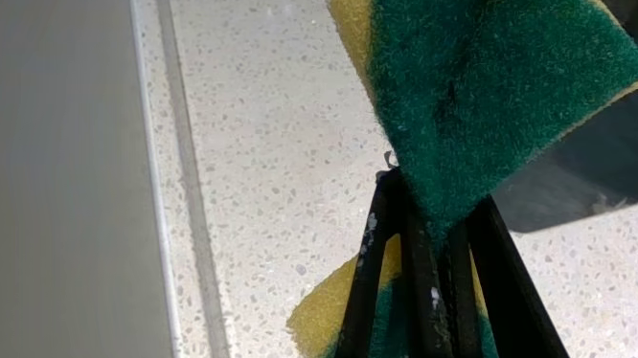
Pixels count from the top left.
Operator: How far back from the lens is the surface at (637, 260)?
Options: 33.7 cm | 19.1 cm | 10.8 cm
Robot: 33.7 cm
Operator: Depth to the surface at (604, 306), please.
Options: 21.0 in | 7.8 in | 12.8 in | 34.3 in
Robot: 12.8 in
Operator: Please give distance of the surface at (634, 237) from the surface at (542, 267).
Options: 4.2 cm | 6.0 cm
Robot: 6.0 cm
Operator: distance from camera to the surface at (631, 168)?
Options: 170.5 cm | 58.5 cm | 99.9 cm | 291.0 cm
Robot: 58.5 cm
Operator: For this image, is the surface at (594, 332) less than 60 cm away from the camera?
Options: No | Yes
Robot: Yes
